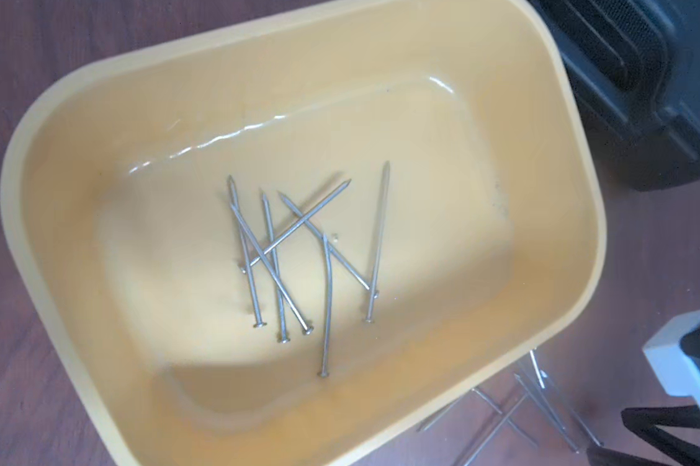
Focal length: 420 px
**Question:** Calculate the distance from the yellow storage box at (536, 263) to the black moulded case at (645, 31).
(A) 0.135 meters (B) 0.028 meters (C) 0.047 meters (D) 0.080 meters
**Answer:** A

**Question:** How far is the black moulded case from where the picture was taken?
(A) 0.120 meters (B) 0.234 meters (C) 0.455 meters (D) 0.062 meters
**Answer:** B

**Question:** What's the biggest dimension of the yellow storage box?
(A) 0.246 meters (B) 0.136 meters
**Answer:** A

